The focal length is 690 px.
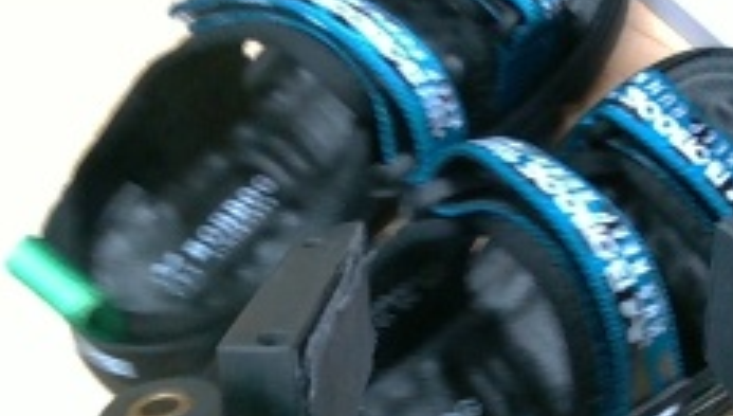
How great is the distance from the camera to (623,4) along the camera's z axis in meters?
0.20

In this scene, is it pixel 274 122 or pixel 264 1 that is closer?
pixel 264 1

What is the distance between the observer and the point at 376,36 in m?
0.14

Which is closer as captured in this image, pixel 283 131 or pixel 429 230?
pixel 429 230

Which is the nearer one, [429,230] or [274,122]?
[429,230]

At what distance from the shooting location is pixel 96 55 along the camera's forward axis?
253 mm

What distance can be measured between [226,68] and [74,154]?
82 millimetres

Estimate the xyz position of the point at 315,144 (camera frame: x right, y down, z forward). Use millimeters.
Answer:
(-13, -17, 193)

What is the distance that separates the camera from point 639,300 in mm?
117

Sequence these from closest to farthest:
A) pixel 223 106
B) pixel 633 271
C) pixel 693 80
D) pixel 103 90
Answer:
pixel 633 271
pixel 693 80
pixel 223 106
pixel 103 90

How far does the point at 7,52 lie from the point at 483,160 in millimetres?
196

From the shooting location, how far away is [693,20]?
208 millimetres

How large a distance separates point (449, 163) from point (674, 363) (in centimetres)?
5.9

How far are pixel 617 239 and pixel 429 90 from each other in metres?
0.05

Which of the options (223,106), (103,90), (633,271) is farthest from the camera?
(103,90)

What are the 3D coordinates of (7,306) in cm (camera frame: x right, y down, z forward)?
(-10.8, 3.0, 23.1)

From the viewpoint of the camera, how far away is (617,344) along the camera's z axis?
117 millimetres

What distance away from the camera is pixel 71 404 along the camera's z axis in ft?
0.71

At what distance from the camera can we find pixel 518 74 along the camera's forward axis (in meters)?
0.18

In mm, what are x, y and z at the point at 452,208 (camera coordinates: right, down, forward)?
(18, 0, 138)

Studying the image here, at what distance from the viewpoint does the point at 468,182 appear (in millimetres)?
137

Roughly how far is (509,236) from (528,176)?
0.039ft
